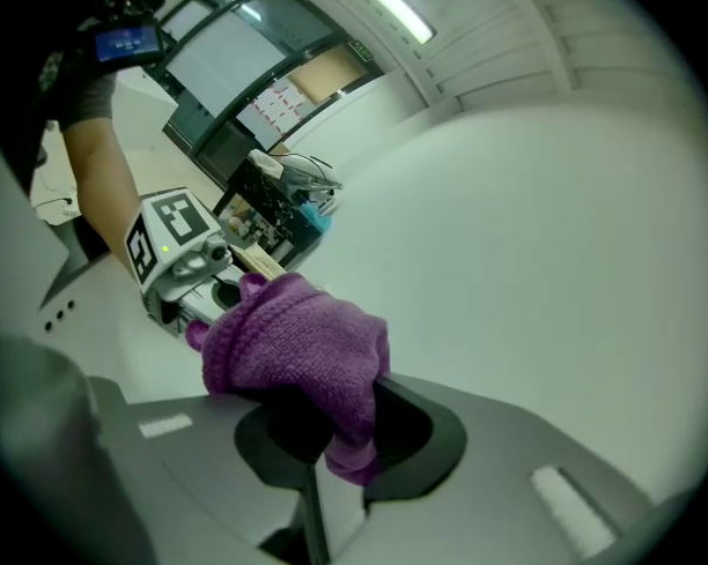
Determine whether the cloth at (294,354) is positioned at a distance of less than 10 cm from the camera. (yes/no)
yes

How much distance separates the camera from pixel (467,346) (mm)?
195

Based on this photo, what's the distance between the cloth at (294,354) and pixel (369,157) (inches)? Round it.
87

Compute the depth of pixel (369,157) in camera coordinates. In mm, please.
1735

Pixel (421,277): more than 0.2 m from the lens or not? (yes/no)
yes

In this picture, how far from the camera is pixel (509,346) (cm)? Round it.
16

